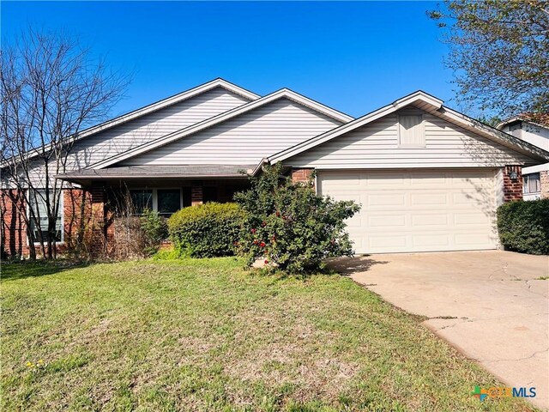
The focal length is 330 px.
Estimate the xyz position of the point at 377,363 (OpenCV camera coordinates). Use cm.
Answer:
(96, 146, 308)

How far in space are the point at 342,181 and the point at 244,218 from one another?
12.6 ft

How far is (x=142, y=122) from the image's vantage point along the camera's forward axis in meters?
14.0

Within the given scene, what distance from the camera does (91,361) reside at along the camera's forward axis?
3301 millimetres

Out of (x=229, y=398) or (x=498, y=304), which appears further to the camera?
(x=498, y=304)

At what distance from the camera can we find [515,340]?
140 inches

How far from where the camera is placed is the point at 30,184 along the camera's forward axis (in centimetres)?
1139

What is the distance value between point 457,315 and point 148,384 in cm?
379

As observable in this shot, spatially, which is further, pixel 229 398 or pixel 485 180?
pixel 485 180

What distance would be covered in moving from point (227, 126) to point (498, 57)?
29.2ft

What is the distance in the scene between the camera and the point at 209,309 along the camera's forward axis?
4.75 metres

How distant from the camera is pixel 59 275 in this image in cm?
768

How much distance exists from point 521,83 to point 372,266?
6549 mm

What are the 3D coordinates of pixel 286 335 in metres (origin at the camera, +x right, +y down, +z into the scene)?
(0.14, 1.47, 3.78)

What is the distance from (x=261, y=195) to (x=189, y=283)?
2.26 metres

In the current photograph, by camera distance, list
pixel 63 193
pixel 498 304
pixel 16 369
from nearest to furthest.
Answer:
1. pixel 16 369
2. pixel 498 304
3. pixel 63 193

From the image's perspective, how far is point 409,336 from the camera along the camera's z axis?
369 centimetres

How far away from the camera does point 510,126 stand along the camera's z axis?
24.4 meters

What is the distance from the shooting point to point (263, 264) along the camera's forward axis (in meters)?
7.86

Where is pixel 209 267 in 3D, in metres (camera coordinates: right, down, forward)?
(-1.55, 1.47, 7.97)

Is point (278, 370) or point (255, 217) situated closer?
point (278, 370)

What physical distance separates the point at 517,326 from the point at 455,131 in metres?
7.15

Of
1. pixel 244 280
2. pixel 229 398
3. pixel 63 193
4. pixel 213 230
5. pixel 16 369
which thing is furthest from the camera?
pixel 63 193
